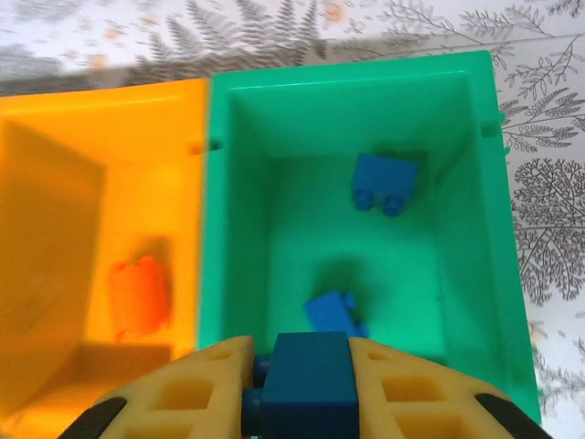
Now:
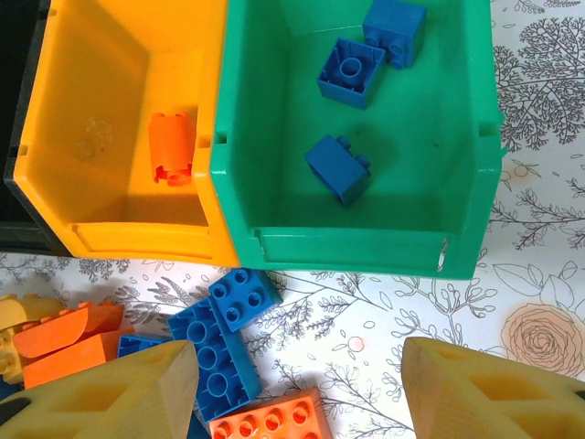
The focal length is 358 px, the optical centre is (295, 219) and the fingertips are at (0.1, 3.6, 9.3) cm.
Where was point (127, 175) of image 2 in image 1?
[82, 318]
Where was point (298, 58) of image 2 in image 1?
[280, 188]
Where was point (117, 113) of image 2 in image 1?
[66, 255]
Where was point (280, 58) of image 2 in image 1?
[262, 202]
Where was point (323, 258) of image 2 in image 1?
out of view
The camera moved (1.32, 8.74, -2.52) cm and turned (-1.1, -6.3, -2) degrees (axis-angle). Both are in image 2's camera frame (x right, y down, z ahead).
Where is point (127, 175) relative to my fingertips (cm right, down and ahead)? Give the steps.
Match in image 1: (82, 318)
Lens distortion: small
With the camera's turn undone = (82, 318) rotated by (1.1, 6.3, 2) degrees = (130, 299)
Shift in y = 299 - 175 = 124 px
Pixels from centre = 299 - 219 = 80 px
Depth = (focal length * move down - pixels from centre * move ahead) / shift = (358 * 8.74 - 80 * (-2.52)) / 124 = (3128.92 - (-201.6)) / 124 = 3330.52 / 124 = 26.9 cm
Right of the camera = (x - centre x) * depth / focal length = (127 - 295) * 26.9 / 358 = -12.6 cm
Down from the camera = (y - centre y) * depth / focal length = (175 - 219) * 26.9 / 358 = -3.3 cm
From the fingertips = (right, down, depth) - fingertips = (-12.6, -3.3, 26.9) - (0.1, 3.6, 9.3) = (-12.7, -6.9, 17.6) cm
Between the fingers? no
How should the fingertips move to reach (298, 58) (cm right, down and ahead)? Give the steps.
Match in image 1: (280, 188)
Lens distortion: small
With the camera's turn undone = (280, 188) rotated by (1.1, 6.3, 2) degrees = (321, 181)
Shift in y = 181 - 58 = 123 px
Pixels from centre = 181 - 219 = -38 px
Depth = (focal length * move down - pixels from centre * move ahead) / shift = (358 * 8.74 - (-38) * (-2.52)) / 123 = (3128.92 - 95.76) / 123 = 3033.16 / 123 = 24.7 cm
Right of the camera = (x - centre x) * depth / focal length = (298 - 295) * 24.7 / 358 = 0.2 cm
Down from the camera = (y - centre y) * depth / focal length = (58 - 219) * 24.7 / 358 = -11.1 cm
From the fingertips = (right, down, depth) - fingertips = (0.2, -11.1, 24.7) - (0.1, 3.6, 9.3) = (0.1, -14.7, 15.4) cm
Between the fingers? no
